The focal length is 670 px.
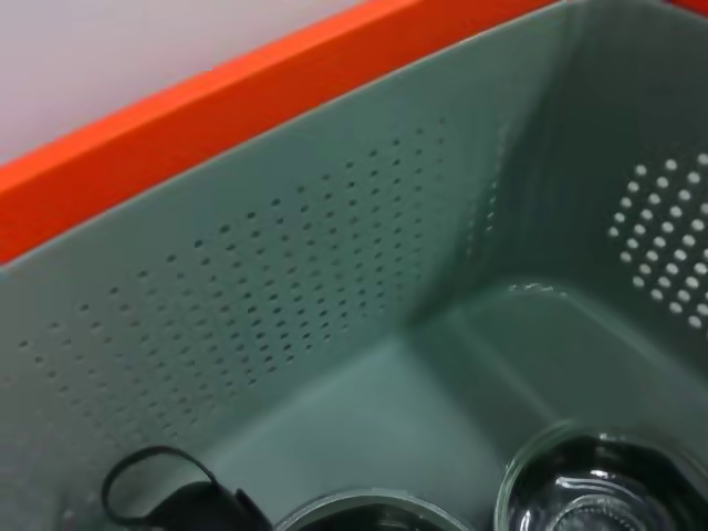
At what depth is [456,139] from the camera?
269 mm

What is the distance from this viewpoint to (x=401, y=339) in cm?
36.8

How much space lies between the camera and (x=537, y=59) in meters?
0.260

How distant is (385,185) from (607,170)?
108 millimetres

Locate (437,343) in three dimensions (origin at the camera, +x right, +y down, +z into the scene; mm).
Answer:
(49, 40, 366)

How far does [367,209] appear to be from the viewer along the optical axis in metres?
0.270

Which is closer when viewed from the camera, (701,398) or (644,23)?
(644,23)

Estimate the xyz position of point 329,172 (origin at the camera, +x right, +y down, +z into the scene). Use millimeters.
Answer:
(-6, -35, 240)

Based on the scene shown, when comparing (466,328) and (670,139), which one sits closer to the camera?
(670,139)

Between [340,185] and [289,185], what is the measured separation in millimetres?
23

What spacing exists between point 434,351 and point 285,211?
0.153 meters

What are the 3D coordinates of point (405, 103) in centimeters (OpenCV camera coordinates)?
(2.0, -5.9, 23.7)

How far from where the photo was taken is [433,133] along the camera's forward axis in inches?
10.16

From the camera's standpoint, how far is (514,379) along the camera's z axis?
0.349m

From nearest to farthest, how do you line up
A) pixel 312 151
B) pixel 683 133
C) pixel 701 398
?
pixel 312 151 → pixel 683 133 → pixel 701 398

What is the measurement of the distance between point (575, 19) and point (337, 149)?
0.320ft

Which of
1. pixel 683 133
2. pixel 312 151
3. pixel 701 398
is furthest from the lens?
pixel 701 398

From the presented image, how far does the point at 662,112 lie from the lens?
26.4 cm

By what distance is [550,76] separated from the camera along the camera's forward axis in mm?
272

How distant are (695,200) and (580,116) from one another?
0.058 meters

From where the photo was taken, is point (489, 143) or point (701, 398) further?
point (701, 398)

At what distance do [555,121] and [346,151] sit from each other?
0.106 m

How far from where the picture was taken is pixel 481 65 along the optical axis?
24.5 centimetres
